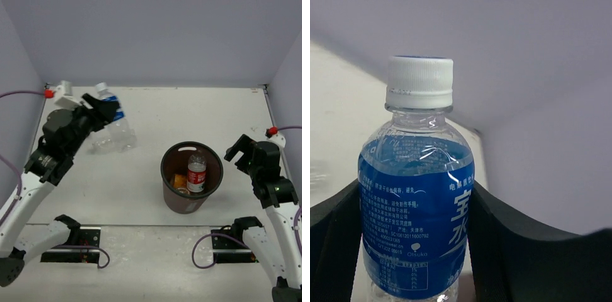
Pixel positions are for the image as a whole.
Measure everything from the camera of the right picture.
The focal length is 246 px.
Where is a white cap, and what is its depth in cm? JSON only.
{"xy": [418, 82], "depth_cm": 10.3}
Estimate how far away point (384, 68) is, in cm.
71.1
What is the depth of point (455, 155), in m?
0.11
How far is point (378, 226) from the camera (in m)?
0.11
